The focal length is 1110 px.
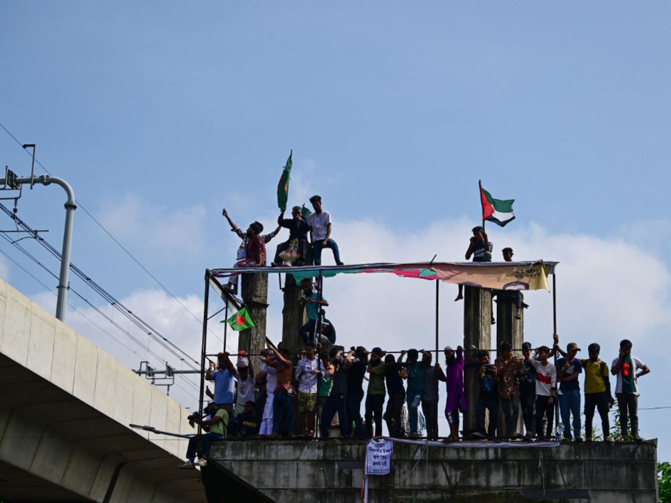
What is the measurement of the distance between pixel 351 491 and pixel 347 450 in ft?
2.10

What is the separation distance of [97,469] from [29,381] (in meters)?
6.46

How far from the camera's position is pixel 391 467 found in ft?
58.5

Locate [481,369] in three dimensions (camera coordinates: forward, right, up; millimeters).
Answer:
(17879, 2355, -1902)

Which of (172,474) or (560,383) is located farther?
(172,474)

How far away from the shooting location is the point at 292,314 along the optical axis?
21.3m

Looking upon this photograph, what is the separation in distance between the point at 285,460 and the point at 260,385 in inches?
58.7

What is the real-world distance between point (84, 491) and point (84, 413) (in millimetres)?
3755

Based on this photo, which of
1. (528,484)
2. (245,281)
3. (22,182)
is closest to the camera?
(528,484)

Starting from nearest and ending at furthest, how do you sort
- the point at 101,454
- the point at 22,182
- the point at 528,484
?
1. the point at 528,484
2. the point at 101,454
3. the point at 22,182

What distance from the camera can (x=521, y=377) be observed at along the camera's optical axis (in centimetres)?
1762

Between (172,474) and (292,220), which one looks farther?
(172,474)

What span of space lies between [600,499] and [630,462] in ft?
2.46

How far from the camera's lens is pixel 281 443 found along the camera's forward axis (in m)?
18.1

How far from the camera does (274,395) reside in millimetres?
18404

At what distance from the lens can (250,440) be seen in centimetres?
1825

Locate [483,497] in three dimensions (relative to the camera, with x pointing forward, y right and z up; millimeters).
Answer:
(17489, 2336, -3876)

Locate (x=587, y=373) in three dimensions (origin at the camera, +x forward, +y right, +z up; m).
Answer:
(17.55, 3.99, -1.94)

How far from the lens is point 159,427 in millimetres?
25598

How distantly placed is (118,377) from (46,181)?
9225 millimetres

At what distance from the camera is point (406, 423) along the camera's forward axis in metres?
18.5

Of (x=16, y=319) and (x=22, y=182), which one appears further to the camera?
(x=22, y=182)

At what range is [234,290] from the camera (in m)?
20.9
